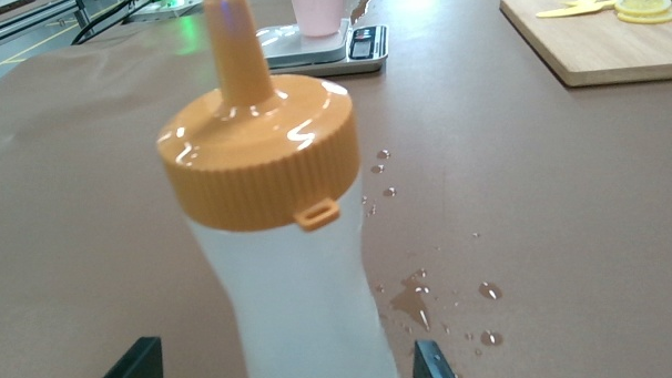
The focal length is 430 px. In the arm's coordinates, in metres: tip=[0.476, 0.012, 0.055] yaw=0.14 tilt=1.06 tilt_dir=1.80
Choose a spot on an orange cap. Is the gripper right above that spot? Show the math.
Orange cap: at (258, 154)
Where the gripper would land: (291, 348)
Offset right in the image ≈ 0.013 m, after correcting for the viewing angle (in raw pixels, the point is left of the landing spot)
Offset up in the image ≈ -0.016 m, after correcting for the viewing angle (in raw pixels, the point is above the landing spot)
Image right, in the arm's axes = (cos(yaw), sin(yaw)) = (cos(0.14), sin(0.14)) = (0.990, 0.140)
Image up, in the arm's axes = (-sin(yaw), cos(yaw)) = (-0.140, 0.990)
Move = offset right × image right + offset up × image up = 0.013 × (0.990, 0.140) + (-0.016) × (-0.140, 0.990) = (0.015, -0.014) m
Goal = tip + move = (0.476, 0.012) + (0.015, -0.014) = (0.491, -0.002) m
Distance to move = √(0.015² + (-0.014)²) = 0.021 m
Lined up (within 0.02 m)? 0.021 ≥ 0.02, so no
